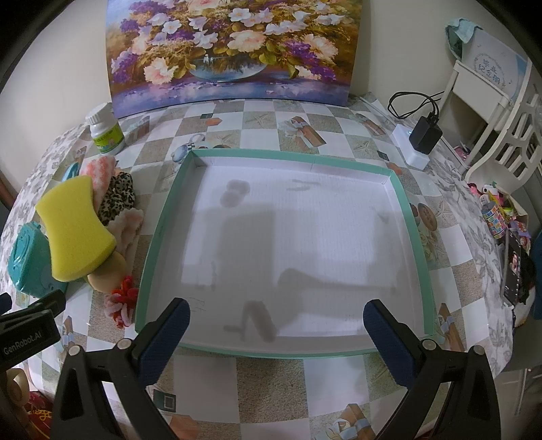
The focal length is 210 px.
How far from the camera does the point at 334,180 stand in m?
0.28

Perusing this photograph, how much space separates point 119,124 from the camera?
349 mm

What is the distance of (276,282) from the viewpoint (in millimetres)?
204

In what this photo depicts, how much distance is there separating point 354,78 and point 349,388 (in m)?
0.67

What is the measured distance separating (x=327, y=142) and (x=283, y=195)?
0.15 metres

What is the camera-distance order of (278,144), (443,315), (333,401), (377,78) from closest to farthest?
1. (333,401)
2. (443,315)
3. (278,144)
4. (377,78)

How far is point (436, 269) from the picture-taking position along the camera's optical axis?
227 mm

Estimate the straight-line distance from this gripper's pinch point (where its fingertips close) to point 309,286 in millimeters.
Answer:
83

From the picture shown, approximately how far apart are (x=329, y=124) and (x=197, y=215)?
30.0 cm

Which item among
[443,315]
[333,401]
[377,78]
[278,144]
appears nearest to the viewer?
[333,401]

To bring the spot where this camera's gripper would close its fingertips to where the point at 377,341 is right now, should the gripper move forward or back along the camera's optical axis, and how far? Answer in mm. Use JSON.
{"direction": "back", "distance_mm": 46}

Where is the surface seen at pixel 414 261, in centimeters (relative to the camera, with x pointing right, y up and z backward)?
(17.3, -2.8, -21.4)

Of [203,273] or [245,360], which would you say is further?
[203,273]

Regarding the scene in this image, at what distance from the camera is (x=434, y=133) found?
264mm

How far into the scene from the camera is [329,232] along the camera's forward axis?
0.772 feet

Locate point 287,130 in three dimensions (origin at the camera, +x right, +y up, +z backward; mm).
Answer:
(23, 188, -328)

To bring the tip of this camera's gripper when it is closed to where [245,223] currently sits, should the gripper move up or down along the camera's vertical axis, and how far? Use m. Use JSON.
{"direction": "up", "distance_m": 0.054}

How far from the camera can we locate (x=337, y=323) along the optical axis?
188 mm

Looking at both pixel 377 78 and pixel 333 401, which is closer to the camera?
pixel 333 401

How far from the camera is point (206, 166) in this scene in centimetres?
27.3

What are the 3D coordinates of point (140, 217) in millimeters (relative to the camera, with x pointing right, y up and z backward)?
(-170, 27, -224)

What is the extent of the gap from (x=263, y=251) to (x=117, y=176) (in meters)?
0.23

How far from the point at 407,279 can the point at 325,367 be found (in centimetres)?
14.3

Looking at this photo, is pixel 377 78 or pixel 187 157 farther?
pixel 377 78

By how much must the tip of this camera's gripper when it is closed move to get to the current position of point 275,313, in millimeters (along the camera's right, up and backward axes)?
(0, -35, -60)

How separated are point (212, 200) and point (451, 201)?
433 millimetres

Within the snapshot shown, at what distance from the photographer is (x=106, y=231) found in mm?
147
